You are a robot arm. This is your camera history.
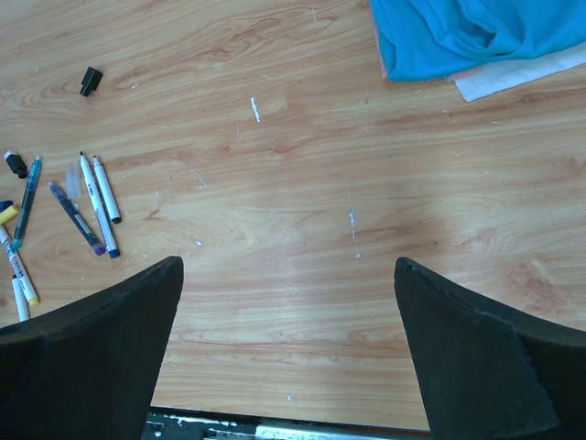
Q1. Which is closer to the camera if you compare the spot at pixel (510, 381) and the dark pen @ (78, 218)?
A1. spot at pixel (510, 381)

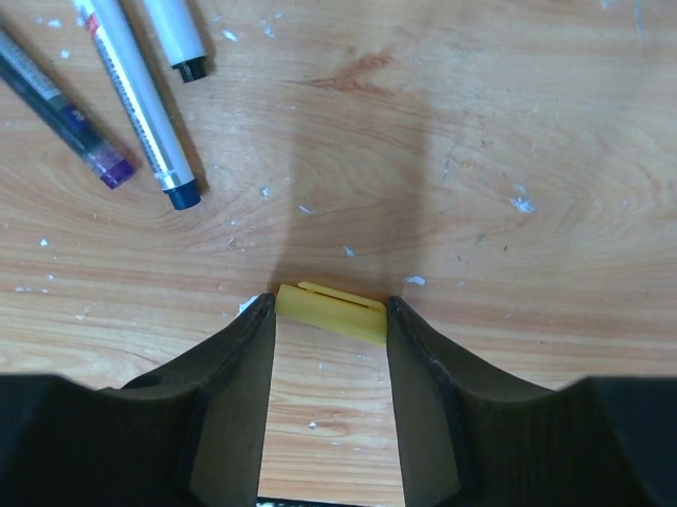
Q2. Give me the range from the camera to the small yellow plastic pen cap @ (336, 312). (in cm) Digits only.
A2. 14.7

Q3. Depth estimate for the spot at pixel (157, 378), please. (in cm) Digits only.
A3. 7.6

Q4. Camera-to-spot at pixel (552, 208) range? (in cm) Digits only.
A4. 13.2

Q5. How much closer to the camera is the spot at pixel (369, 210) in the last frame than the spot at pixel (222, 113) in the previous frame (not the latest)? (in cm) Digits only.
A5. 22.7

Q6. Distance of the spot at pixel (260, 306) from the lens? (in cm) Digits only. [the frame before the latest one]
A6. 34.0

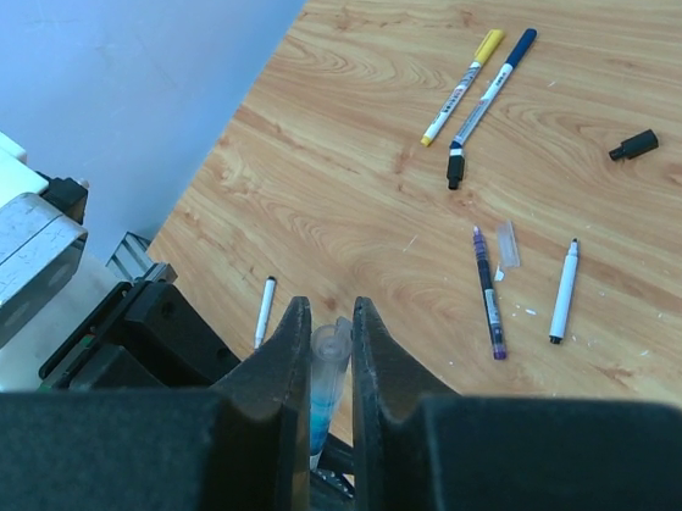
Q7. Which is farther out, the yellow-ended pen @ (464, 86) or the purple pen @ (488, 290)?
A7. yellow-ended pen

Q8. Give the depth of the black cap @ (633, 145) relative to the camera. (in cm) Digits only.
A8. 37.4

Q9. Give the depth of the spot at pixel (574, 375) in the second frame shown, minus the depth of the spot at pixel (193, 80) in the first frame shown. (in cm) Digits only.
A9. -21.1

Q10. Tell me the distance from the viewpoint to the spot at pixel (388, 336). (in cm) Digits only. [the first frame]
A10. 30.1

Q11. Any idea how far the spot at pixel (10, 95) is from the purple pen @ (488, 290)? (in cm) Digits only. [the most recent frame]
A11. 60.5

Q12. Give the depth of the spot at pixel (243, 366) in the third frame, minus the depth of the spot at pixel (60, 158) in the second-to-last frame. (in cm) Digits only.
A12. -4.1

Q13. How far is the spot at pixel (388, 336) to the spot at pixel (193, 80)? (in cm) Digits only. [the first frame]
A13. 31.7

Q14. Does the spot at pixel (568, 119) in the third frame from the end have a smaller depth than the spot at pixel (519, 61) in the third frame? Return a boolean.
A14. true

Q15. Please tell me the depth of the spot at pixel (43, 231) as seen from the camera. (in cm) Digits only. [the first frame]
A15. 44.0

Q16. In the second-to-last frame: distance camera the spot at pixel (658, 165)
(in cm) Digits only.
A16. 12.4

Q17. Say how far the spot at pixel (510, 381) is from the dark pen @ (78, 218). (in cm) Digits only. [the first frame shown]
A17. 45.0

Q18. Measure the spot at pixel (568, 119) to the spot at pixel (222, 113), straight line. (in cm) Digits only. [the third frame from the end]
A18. 29.6

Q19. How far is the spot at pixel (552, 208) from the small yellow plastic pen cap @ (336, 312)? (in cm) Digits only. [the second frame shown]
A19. 8.0

